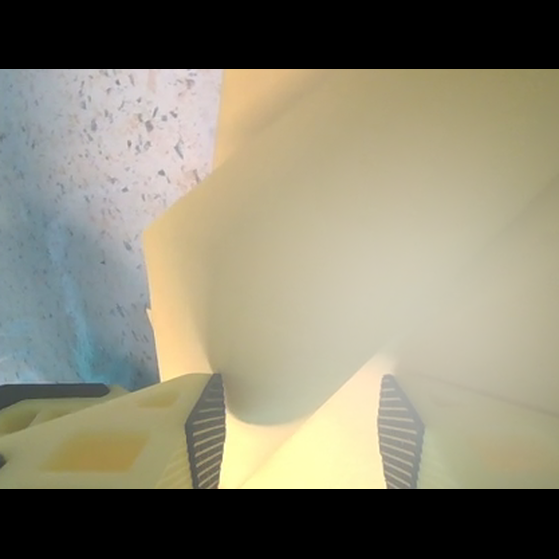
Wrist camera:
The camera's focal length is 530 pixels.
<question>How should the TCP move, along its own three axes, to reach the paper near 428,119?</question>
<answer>0.6 inches right / 2.1 inches up / 0.2 inches back.</answer>
